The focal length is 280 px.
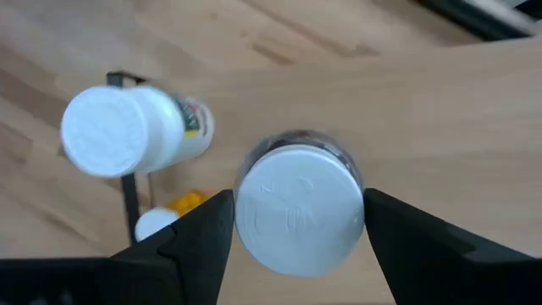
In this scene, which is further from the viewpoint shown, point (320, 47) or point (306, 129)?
point (320, 47)

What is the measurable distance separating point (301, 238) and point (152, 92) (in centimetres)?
11.5

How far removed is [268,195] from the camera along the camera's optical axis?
9.5cm

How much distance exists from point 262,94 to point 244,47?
0.573 ft

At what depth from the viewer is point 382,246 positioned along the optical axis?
0.089 m

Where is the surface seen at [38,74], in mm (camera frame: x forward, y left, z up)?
(389, 342, 111)

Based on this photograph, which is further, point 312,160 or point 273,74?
point 273,74

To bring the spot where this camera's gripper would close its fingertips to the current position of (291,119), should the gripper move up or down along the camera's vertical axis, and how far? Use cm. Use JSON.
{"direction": "up", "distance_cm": 4.4}

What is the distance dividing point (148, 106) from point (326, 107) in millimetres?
125

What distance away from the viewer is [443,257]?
0.203 ft

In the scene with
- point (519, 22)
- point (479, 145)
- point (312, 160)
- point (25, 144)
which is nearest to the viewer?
point (312, 160)

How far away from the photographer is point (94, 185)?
0.399 meters

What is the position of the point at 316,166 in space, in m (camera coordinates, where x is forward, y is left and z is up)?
(0.092, -0.013, -0.005)

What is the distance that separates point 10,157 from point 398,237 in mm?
547

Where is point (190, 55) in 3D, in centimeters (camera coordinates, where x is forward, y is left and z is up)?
(36.6, 11.6, 12.9)

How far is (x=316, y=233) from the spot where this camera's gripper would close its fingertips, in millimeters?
17

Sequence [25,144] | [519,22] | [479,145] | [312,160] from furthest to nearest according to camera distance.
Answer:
[25,144], [519,22], [479,145], [312,160]

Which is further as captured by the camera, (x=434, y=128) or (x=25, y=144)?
(x=25, y=144)

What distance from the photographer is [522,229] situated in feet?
0.670

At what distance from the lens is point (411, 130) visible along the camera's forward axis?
204 millimetres

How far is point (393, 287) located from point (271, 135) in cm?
14.7

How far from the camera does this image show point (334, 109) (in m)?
0.208

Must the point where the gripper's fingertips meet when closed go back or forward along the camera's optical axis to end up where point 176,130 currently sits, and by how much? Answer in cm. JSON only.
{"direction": "forward", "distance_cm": 4.6}

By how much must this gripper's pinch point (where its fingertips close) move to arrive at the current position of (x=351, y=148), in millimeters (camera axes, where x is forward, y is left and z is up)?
(101, -46, 21)

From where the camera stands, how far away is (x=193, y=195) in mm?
222

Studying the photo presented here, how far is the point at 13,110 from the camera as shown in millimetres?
399
